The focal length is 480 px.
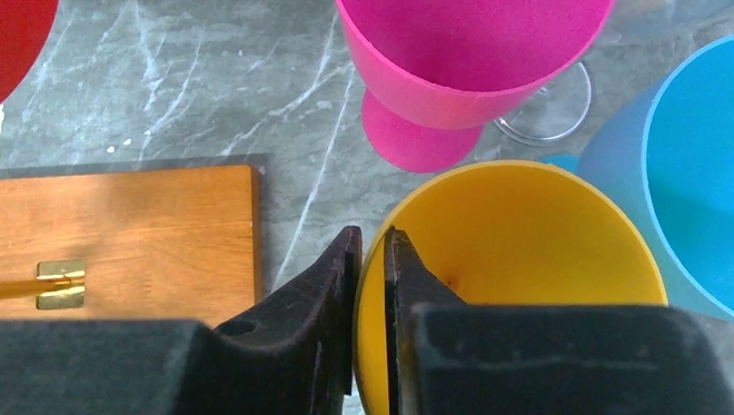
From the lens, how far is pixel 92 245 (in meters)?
0.27

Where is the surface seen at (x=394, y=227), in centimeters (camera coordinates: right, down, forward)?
(0.8, 0.5, 13.5)

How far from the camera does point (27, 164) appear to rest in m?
0.30

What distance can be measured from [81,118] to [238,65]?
0.328ft

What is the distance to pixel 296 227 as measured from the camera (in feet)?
0.94

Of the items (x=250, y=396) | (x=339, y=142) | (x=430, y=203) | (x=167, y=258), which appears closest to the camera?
(x=250, y=396)

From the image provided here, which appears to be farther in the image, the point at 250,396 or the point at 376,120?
the point at 376,120

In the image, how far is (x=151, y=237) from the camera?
270 mm

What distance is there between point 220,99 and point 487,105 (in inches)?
8.17

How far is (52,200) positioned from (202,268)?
0.09 meters

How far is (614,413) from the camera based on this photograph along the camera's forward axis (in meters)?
0.03

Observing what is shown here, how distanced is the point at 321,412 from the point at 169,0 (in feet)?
0.99

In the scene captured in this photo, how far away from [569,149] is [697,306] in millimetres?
174

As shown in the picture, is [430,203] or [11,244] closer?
[430,203]

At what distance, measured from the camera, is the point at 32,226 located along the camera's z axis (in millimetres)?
273

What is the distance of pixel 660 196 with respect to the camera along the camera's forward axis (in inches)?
8.14

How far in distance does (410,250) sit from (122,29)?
27.1 centimetres

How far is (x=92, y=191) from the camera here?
27.4cm

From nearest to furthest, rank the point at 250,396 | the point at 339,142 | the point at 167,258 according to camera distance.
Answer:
the point at 250,396 < the point at 167,258 < the point at 339,142

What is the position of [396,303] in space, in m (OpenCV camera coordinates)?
(0.006, 0.017, 0.089)

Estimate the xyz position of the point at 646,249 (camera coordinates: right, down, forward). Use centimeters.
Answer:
(7.1, 1.1, 11.8)

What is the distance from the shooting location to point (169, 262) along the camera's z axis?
26.9 centimetres
